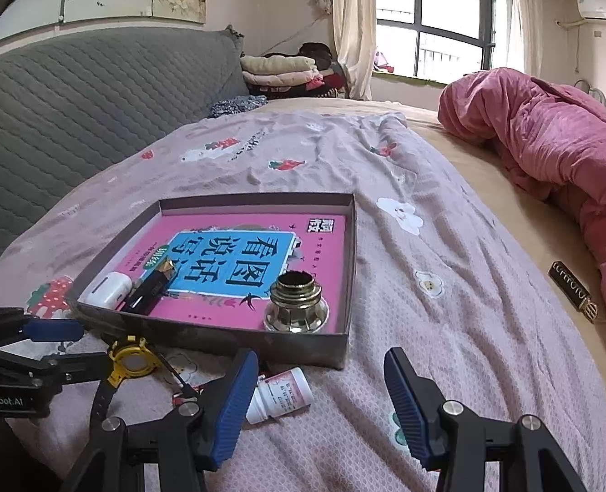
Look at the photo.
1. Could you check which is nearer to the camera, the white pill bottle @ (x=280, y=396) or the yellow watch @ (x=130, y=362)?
the white pill bottle
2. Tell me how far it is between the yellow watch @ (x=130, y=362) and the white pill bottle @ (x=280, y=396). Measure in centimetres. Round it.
approximately 13 centimetres
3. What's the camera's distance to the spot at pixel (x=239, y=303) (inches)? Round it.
approximately 10 inches
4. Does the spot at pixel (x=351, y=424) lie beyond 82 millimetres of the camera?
yes
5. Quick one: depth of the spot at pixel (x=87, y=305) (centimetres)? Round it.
approximately 21 centimetres
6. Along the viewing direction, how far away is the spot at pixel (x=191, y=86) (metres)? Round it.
approximately 1.16 metres
